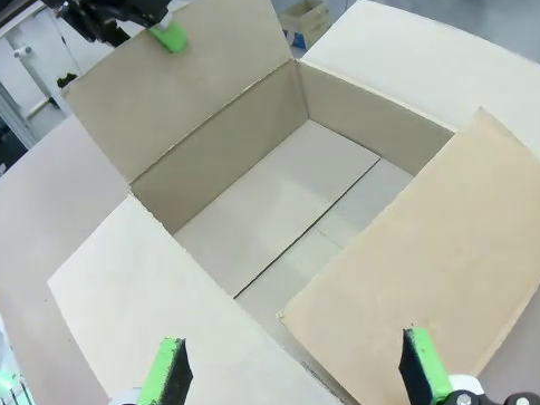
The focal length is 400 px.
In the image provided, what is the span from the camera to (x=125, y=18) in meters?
0.324

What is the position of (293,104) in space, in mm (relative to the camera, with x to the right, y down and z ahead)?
(30, -126, 508)

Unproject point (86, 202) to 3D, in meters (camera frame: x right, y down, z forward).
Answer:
(-0.270, -0.003, 0.554)

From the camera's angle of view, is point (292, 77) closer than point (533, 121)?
No

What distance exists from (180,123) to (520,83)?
353 millimetres

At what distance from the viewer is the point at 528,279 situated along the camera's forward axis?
0.240 metres

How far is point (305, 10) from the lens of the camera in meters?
1.953

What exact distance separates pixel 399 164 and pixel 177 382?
393 millimetres

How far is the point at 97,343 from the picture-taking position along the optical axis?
30.7 centimetres

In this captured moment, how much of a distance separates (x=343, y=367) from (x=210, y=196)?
0.306m

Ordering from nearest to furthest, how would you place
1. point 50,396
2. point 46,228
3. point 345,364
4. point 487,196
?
point 345,364 < point 487,196 < point 50,396 < point 46,228

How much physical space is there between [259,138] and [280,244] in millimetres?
142

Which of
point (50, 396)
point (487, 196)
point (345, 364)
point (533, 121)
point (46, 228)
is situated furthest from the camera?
point (46, 228)

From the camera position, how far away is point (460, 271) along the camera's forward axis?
246mm

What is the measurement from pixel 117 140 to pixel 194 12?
145 millimetres

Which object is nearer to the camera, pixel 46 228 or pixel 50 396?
pixel 50 396

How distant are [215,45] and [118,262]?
0.772 feet

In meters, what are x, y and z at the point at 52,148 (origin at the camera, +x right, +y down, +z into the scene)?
(-0.397, -0.103, 0.667)

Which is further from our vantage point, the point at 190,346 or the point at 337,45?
the point at 337,45

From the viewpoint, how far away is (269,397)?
0.250 m

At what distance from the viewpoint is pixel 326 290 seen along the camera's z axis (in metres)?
0.246

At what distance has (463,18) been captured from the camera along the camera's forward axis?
1.955 m

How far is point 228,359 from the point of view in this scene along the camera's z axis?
0.896ft
